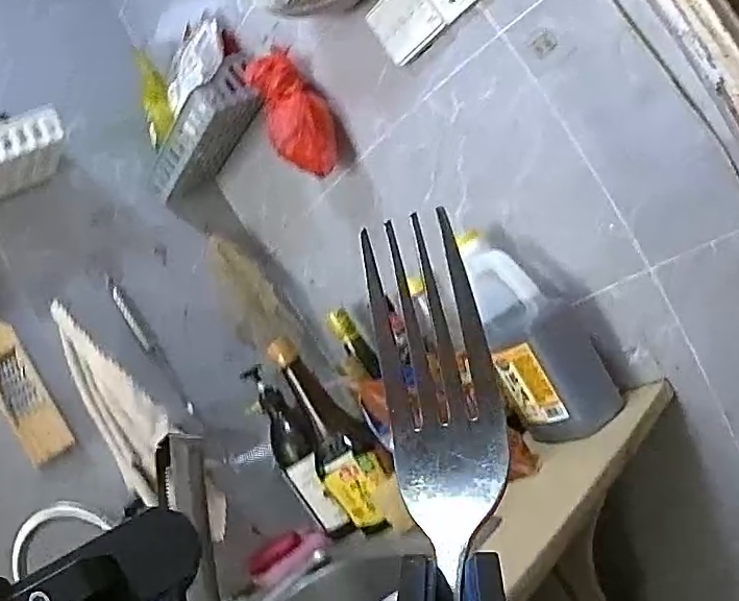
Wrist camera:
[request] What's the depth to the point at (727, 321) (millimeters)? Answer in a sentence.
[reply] The z-distance from the camera to the point at (727, 321) is 582 millimeters.
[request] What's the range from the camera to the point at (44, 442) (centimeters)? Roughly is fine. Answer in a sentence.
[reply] Looking through the camera, the point at (44, 442) is about 77 centimeters away.
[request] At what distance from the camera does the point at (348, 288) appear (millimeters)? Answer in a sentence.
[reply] The point at (348, 288) sits 962 millimeters from the camera.
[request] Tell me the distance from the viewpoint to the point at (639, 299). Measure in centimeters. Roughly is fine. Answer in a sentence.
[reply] The point at (639, 299) sits 64 centimeters from the camera.
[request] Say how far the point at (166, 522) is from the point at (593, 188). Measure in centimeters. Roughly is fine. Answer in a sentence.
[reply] distance from the point at (166, 522) to the point at (593, 188) is roughly 60 centimeters
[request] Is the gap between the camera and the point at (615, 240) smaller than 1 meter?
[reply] yes
